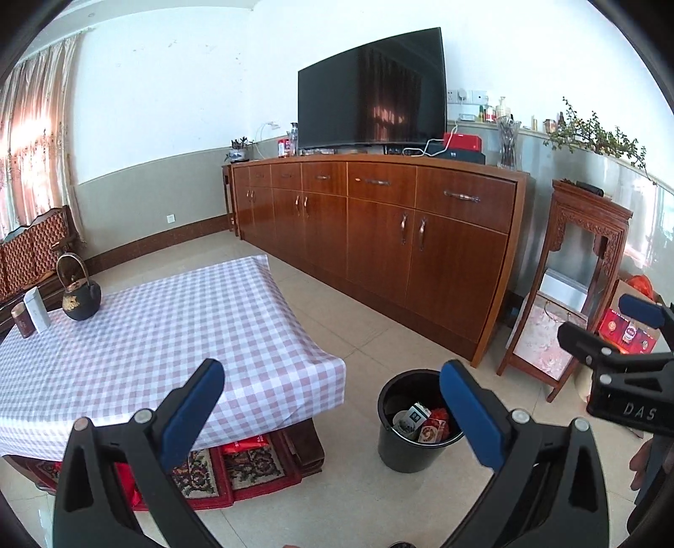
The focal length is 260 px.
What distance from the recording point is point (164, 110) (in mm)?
1798

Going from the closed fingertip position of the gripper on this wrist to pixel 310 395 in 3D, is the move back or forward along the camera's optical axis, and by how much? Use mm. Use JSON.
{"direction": "forward", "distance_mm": 269}

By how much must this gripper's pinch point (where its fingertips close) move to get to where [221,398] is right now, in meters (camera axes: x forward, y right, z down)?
(0.203, -0.161, 0.131)

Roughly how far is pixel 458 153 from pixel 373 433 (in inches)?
40.62

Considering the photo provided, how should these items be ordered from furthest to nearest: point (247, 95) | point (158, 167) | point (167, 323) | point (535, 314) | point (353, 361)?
point (247, 95) → point (158, 167) → point (353, 361) → point (535, 314) → point (167, 323)

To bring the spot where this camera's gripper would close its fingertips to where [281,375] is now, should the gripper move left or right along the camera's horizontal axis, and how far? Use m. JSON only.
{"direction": "left", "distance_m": 0.073}

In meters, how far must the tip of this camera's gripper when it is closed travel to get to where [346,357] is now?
0.942

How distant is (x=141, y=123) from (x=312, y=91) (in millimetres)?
1856

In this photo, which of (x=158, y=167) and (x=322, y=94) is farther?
(x=158, y=167)

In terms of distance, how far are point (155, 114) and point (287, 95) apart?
143.2 cm

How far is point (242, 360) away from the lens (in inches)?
15.63

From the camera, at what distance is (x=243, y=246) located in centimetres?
227.7

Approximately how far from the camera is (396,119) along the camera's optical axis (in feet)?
3.583

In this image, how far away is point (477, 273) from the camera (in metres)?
0.822

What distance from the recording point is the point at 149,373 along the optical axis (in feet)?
1.169

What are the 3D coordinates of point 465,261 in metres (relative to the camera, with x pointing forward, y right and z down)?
(0.847, 0.495, -0.097)

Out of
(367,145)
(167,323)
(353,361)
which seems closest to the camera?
(167,323)

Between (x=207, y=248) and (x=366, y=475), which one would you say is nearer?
(x=366, y=475)

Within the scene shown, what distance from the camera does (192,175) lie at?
2.319 m

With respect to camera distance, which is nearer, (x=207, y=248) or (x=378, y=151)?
(x=378, y=151)

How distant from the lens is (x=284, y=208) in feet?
5.485

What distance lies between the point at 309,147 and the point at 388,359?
1488mm

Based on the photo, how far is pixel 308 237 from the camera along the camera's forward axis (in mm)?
1560

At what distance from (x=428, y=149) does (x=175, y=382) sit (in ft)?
3.632

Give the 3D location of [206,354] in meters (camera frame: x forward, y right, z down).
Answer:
(0.407, -0.218, 0.118)

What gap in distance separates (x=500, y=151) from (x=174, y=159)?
9.222ft

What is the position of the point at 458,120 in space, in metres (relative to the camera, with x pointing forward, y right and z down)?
(0.965, 0.641, -0.832)
